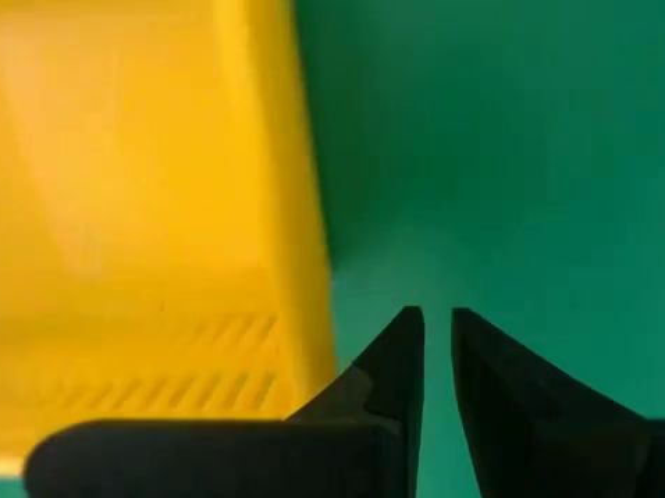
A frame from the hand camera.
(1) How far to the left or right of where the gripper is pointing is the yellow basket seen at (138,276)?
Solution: 9.8 centimetres left
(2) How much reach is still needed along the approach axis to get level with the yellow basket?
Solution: ~4.4 centimetres
